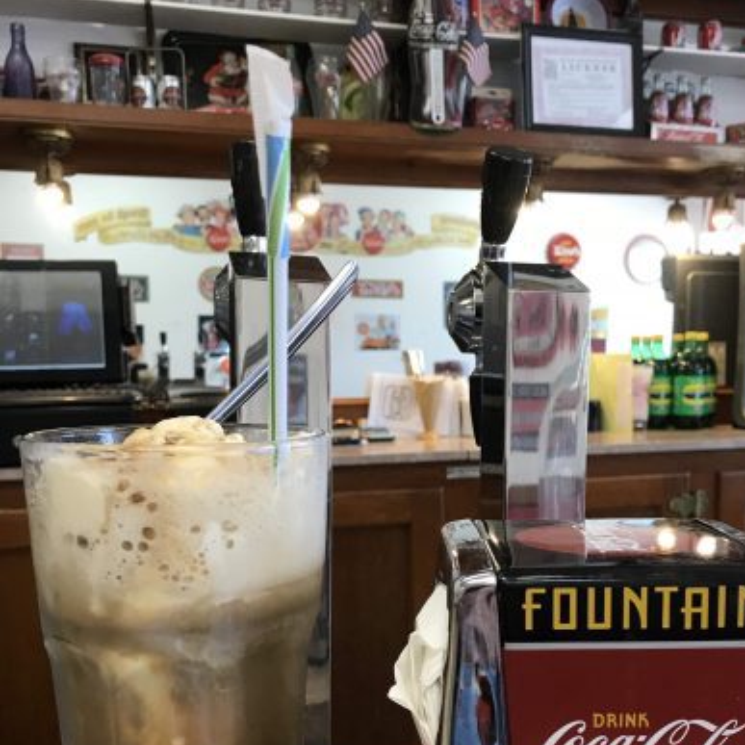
**Let me know the depth of the blue striped straw at pixel (278, 210).**
Roughly 49.1 cm.

